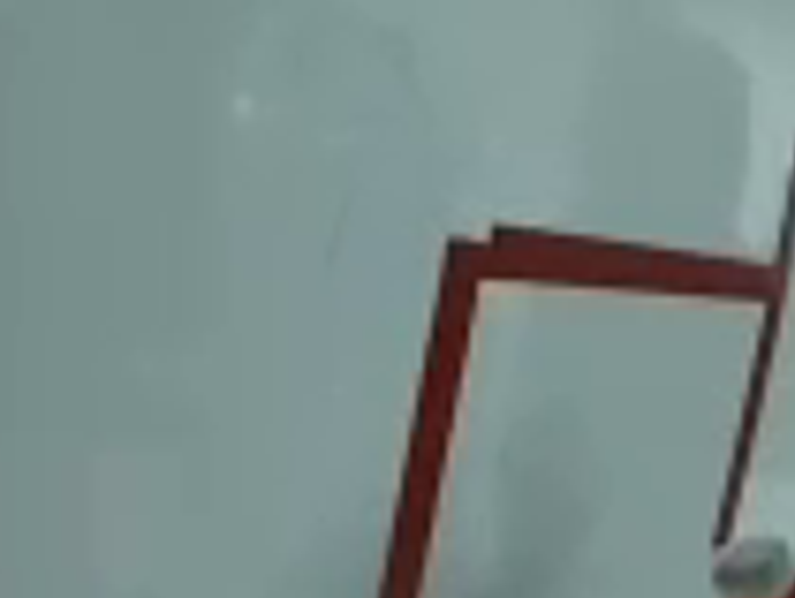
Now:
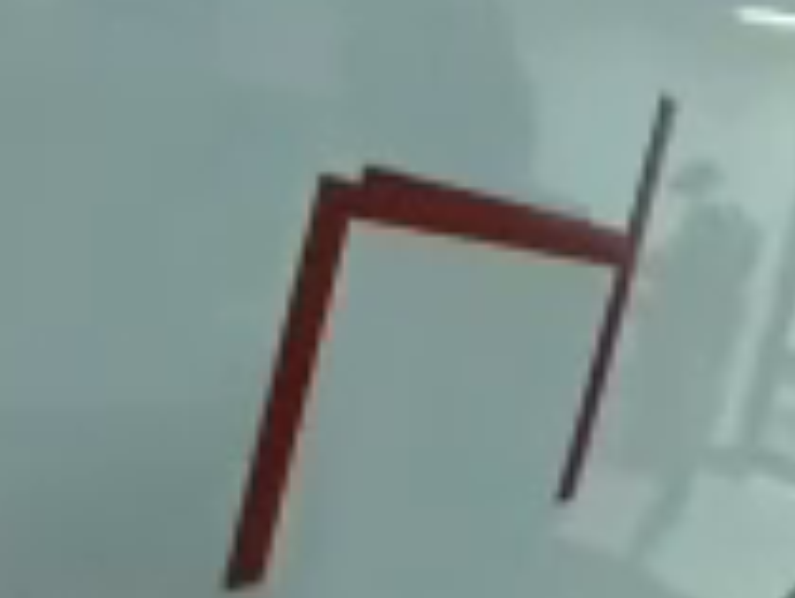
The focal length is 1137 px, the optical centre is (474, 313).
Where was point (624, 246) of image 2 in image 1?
[771, 277]
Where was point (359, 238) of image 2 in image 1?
[492, 298]
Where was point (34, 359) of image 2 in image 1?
[170, 437]
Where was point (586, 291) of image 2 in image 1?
[734, 327]
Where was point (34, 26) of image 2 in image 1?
[149, 101]
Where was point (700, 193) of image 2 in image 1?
out of view
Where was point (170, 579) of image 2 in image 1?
out of view
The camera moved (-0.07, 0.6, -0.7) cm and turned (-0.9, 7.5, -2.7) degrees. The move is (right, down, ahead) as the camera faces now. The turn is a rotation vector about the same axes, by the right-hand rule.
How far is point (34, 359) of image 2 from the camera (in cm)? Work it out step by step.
Match in image 1: (170, 437)
Lens distortion: too large to triangulate
Depth ≈ 15.9 cm
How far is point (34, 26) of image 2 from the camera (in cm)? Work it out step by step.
Match in image 1: (149, 101)
Lens distortion: too large to triangulate
Depth ≈ 14.5 cm
